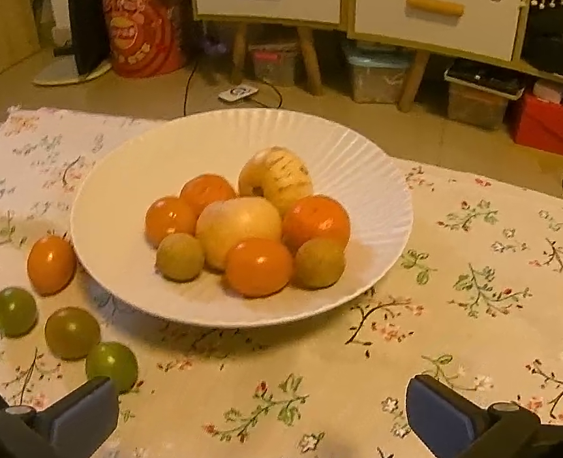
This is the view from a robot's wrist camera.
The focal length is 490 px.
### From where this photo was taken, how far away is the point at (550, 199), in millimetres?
The camera is 356 millimetres from the point at (550, 199).

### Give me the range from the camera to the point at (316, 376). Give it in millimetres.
I'd say 234 millimetres.

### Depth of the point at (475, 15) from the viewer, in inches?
Around 35.5 inches.

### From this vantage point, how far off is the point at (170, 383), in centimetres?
I'd say 24.0 centimetres.

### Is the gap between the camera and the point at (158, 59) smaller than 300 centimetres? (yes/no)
yes

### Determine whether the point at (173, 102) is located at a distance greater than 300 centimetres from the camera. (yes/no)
no

